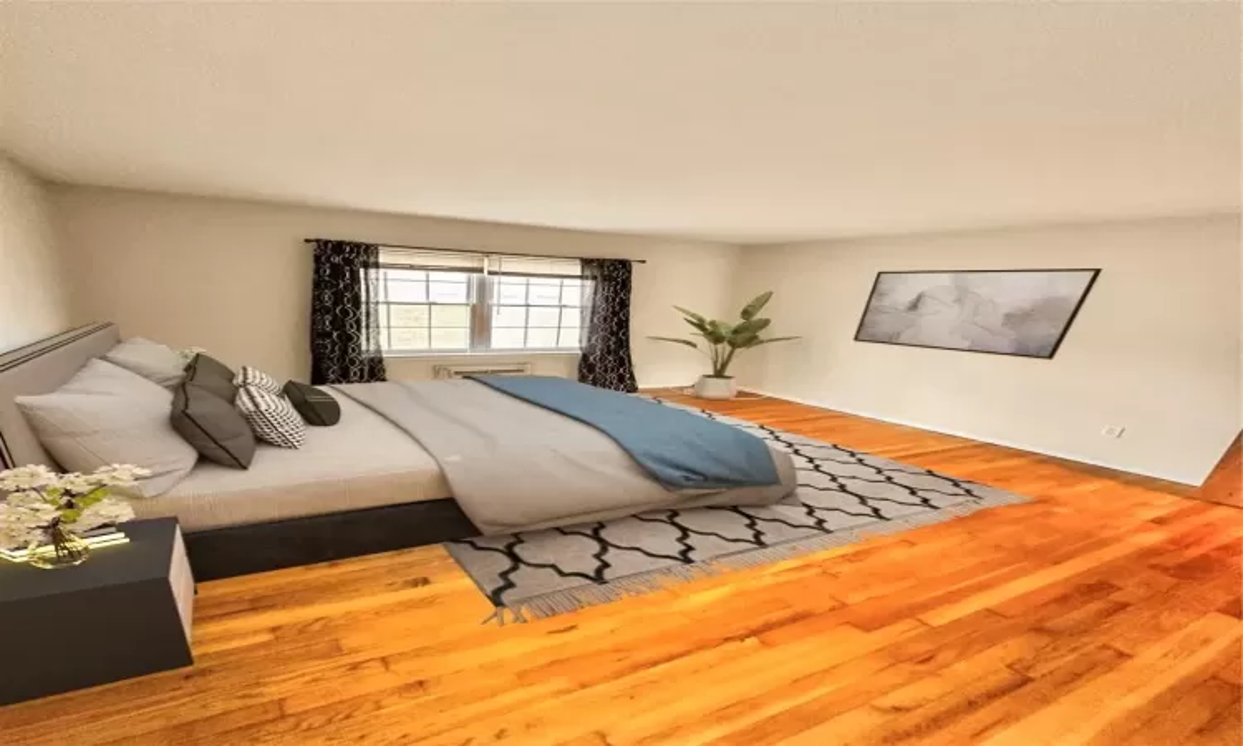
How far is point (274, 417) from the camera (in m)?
2.406
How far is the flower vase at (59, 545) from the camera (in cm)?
155.2
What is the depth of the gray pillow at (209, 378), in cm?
266.3
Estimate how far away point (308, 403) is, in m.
2.852
